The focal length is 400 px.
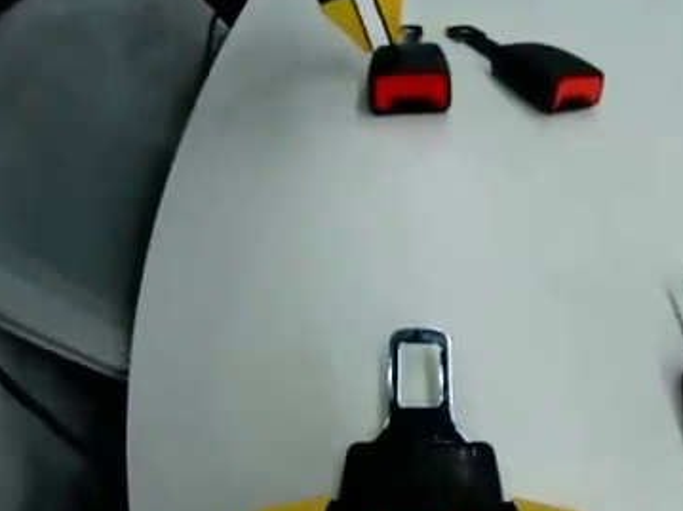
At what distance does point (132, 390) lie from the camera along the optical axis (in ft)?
0.54

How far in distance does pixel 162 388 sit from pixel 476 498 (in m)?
0.14

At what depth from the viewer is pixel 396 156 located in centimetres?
22.1

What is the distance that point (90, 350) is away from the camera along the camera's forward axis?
16.5cm

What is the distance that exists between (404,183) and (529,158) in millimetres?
74

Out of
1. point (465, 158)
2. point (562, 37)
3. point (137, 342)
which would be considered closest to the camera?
point (137, 342)

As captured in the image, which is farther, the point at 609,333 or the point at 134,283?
the point at 134,283

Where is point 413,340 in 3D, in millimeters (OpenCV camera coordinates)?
(27, 31, 144)

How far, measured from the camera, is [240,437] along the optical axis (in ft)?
0.47

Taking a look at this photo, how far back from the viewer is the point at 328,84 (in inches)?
11.24

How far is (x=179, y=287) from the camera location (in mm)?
194

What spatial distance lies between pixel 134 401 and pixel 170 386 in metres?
0.02

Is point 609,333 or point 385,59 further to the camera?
point 385,59

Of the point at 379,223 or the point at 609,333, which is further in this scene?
the point at 379,223

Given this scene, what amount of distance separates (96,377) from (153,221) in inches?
4.68

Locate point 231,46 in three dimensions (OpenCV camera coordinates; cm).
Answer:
(-12.6, -23.1, 38.8)

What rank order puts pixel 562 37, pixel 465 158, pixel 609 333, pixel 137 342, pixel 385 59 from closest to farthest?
pixel 609 333
pixel 137 342
pixel 465 158
pixel 385 59
pixel 562 37

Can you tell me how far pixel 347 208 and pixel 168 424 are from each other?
5.21 inches

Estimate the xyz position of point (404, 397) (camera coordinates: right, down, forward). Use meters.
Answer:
(0.023, 0.052, 0.140)

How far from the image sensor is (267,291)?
0.18m

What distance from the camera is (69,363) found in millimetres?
160

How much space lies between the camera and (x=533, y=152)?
208mm

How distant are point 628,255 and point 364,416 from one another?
0.14 meters
